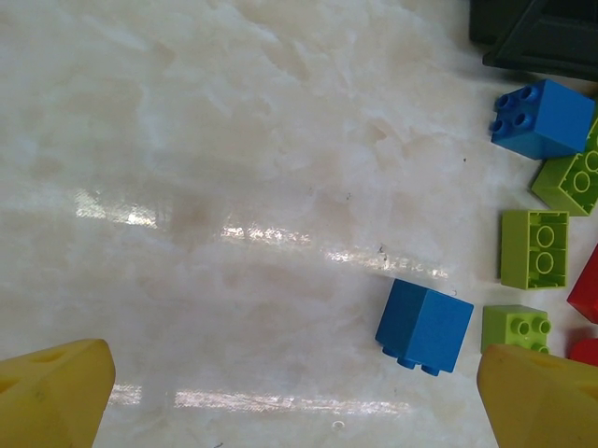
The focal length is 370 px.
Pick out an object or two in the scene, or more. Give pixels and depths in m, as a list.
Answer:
- longer lime brick (534, 248): 0.226 m
- small lime brick (517, 329): 0.214 m

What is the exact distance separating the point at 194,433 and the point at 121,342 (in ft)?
0.203

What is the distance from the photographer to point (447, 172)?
0.226 m

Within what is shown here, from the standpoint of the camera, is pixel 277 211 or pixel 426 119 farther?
pixel 426 119

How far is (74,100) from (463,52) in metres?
0.223

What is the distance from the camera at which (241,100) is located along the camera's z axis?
0.632 ft

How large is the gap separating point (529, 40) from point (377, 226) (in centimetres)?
12.7

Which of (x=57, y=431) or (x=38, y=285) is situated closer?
(x=57, y=431)

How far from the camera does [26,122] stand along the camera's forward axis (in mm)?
168

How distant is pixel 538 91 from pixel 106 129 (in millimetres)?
235

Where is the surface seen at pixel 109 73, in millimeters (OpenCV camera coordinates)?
(-89, -74, 176)

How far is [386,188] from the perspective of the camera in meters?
0.216

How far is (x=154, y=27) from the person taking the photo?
0.593 feet

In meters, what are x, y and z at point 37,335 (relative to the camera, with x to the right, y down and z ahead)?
(-0.120, 0.051, 0.171)

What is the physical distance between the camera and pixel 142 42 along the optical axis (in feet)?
0.589

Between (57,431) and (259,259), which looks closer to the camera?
(57,431)

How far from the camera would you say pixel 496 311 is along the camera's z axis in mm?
226

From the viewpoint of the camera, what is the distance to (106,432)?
0.179 m
